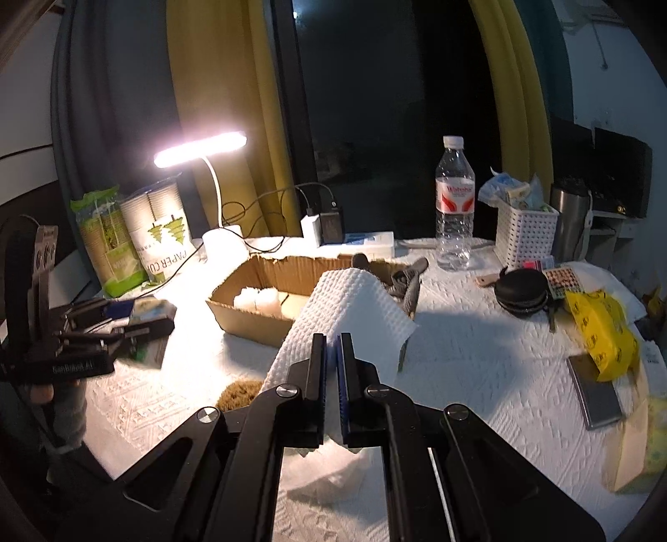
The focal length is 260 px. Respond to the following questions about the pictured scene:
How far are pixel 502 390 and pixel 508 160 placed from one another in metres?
0.849

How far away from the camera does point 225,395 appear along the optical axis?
218 millimetres

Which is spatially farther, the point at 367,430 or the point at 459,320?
the point at 459,320

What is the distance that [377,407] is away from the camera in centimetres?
6.9

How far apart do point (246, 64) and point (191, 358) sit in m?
0.693

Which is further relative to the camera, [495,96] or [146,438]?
[495,96]

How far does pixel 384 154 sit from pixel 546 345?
0.782m

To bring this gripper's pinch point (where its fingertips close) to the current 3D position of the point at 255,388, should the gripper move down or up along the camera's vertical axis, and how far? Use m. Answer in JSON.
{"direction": "down", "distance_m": 0.078}

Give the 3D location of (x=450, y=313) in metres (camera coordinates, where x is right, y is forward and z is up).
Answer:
(0.164, 0.323, -0.056)

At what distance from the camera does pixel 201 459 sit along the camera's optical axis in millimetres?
44

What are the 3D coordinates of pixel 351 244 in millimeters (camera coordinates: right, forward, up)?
(41, 498, 55)

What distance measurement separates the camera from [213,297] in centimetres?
33.1

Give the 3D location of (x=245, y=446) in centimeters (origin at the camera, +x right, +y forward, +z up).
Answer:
(-2.1, 5.0, -4.2)

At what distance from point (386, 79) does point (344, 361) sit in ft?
3.049

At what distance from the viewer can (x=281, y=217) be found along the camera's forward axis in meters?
0.737

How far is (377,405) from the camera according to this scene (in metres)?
0.069

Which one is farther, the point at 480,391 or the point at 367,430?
the point at 480,391

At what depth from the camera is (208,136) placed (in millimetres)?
549

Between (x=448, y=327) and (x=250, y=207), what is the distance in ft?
1.943

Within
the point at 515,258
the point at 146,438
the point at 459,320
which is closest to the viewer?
the point at 146,438

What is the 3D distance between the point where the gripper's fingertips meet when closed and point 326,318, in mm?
15

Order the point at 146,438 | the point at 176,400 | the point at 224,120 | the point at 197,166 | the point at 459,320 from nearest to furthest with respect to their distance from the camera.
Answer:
the point at 146,438, the point at 176,400, the point at 459,320, the point at 224,120, the point at 197,166

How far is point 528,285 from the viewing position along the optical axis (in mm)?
272

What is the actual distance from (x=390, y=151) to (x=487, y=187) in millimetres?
472

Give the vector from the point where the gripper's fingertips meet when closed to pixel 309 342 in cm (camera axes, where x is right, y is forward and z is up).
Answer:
(-1.2, 0.2, 0.0)

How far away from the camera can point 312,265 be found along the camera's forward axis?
0.376 meters

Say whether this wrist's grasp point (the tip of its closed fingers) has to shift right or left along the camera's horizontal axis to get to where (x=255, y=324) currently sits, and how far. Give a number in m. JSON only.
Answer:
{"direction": "left", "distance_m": 0.090}
